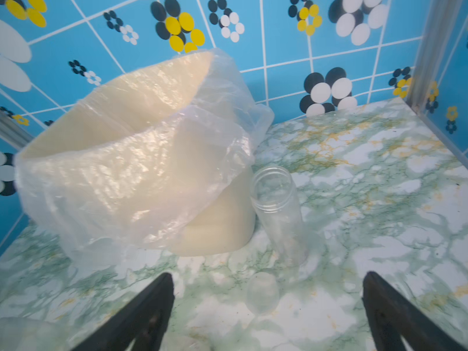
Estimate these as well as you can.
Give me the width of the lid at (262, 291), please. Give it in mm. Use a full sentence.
The lid at (262, 291) is approximately 53 millimeters in width.

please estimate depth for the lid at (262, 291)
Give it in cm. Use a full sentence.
The estimated depth of the lid at (262, 291) from the camera is 31 centimeters.

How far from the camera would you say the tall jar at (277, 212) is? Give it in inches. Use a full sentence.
Measured from the camera, the tall jar at (277, 212) is 8 inches away.

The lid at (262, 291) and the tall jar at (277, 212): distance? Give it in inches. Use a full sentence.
The Euclidean distance from the lid at (262, 291) to the tall jar at (277, 212) measures 6 inches.

